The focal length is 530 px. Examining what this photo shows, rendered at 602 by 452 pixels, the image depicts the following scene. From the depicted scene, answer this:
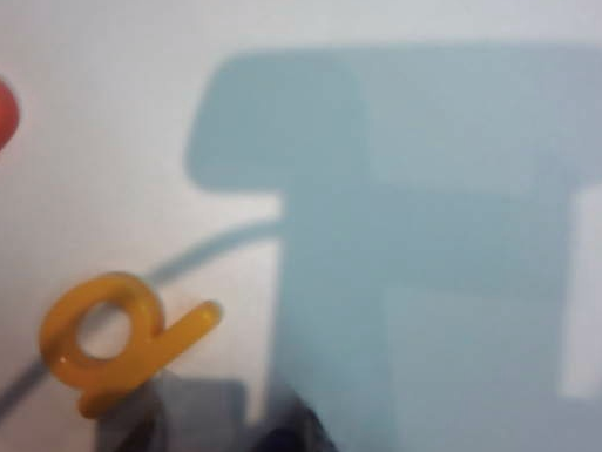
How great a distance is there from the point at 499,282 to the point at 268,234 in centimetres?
4.3

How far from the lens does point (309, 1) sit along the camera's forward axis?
9.6cm

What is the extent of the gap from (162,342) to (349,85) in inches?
2.31

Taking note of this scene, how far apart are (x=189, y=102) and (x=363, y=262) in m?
0.044

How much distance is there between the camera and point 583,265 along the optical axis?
0.097 m

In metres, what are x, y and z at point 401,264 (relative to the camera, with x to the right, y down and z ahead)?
(0.019, 0.007, 0.099)

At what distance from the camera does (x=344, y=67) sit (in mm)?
97

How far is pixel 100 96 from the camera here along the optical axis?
10.1 centimetres

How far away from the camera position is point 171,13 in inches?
3.87

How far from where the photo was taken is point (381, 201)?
0.323 feet

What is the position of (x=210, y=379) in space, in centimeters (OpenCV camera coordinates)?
(-1.8, 3.0, 10.4)

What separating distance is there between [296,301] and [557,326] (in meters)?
0.047

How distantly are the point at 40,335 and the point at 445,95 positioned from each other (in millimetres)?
88

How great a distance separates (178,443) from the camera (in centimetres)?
10.5

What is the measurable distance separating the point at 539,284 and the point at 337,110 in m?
0.048

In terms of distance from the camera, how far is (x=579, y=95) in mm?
94

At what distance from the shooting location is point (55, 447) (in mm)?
108

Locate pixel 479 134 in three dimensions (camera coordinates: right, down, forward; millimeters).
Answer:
(32, -16, 96)
